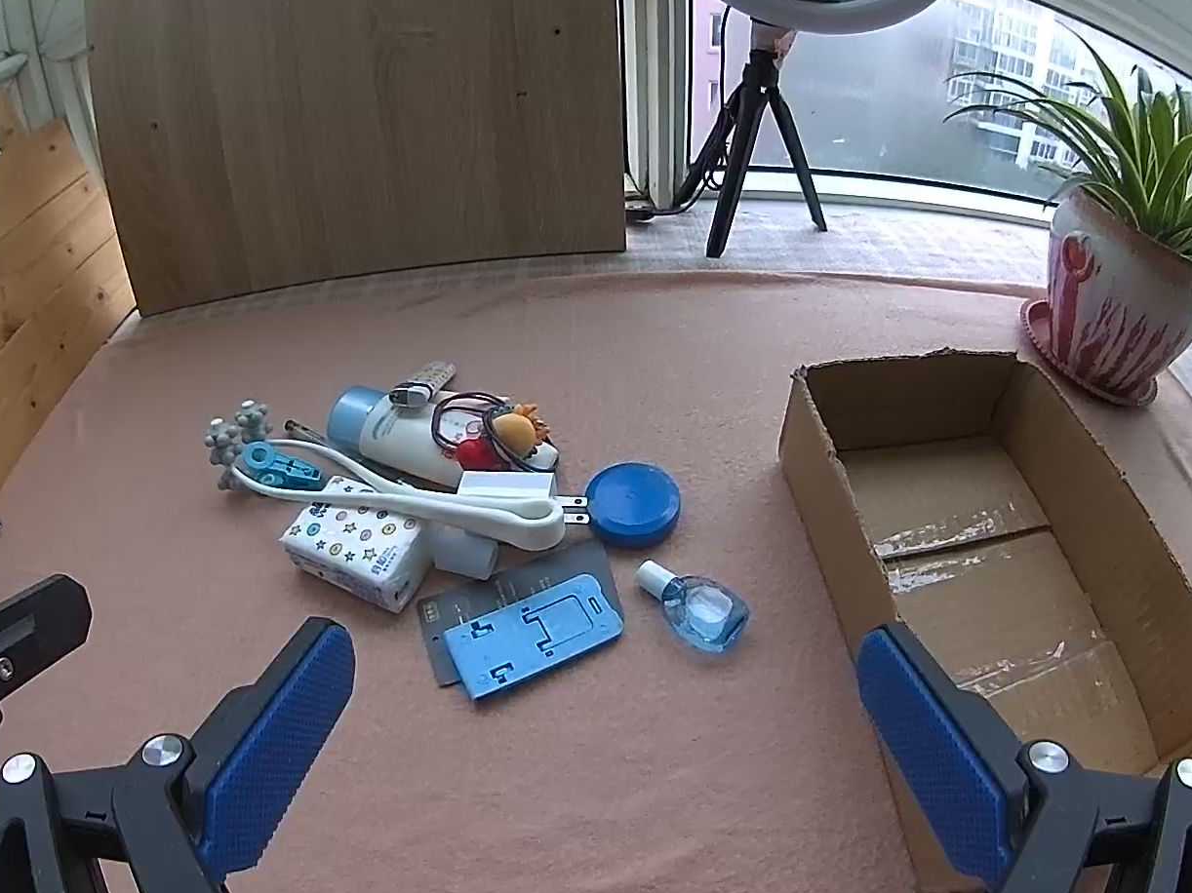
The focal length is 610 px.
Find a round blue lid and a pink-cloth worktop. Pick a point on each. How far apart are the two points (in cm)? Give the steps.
Round blue lid: at (633, 506), depth ≈ 29.8 cm
Pink-cloth worktop: at (602, 798), depth ≈ 21.1 cm
Gap in the image plane ≈ 11.1 cm
Depth gap = 29.8 - 21.1 = 8.7 cm
Distance = √(gap in the image plane² + depth gap²) = √(11.1² + 8.7²) = 14.1 cm
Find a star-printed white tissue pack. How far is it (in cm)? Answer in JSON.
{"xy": [358, 555], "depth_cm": 25.6}
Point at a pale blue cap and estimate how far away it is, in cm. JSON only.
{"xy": [352, 414], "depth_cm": 32.9}
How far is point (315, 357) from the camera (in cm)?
42.8
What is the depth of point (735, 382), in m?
0.38
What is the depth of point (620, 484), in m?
0.31
